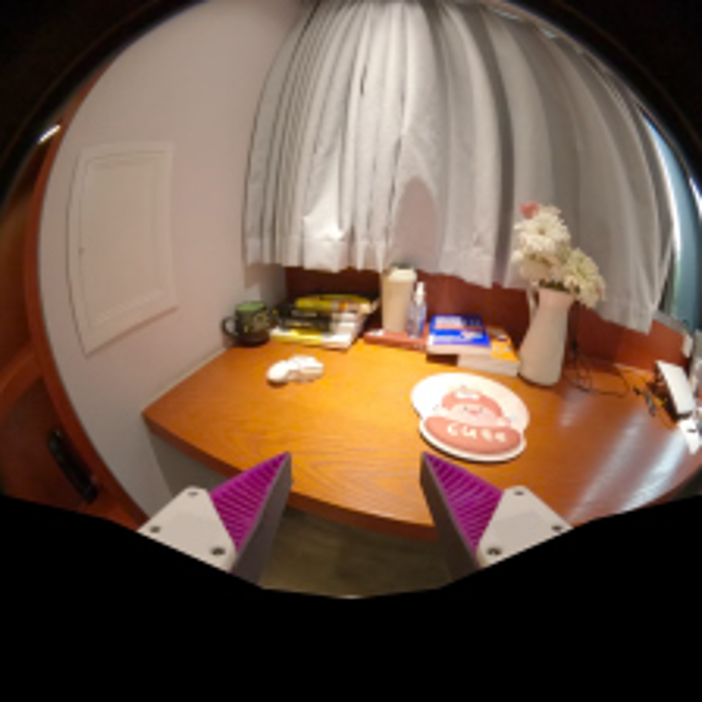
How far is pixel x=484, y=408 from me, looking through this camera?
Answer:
15.0 inches.
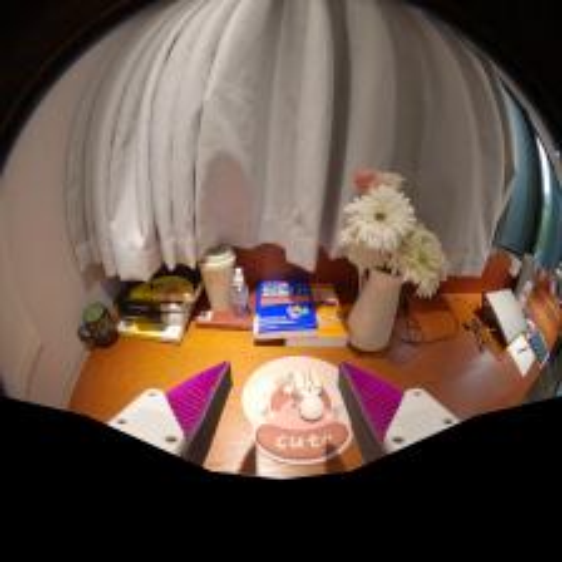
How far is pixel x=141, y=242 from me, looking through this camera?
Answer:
14.6 inches.
